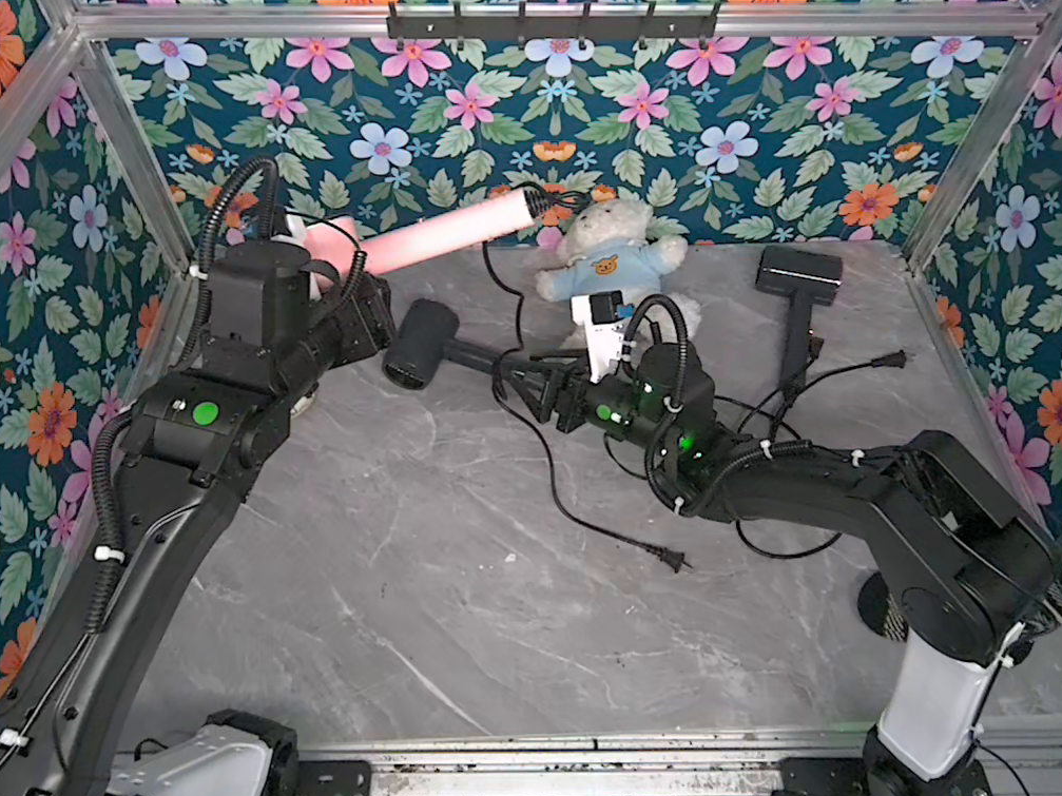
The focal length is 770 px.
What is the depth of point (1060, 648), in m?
0.845
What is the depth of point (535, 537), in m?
0.928
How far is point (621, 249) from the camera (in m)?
1.113
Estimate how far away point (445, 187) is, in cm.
117.1
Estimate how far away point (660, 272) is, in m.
1.087
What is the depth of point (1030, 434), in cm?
102.7
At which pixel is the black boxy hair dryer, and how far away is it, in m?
(809, 276), 1.122 m
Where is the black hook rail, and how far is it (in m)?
(461, 26), 0.941 m
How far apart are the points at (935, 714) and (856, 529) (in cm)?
19.0
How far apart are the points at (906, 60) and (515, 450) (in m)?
0.724
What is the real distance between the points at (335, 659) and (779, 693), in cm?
48.0
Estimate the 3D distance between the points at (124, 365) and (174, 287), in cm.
17.5
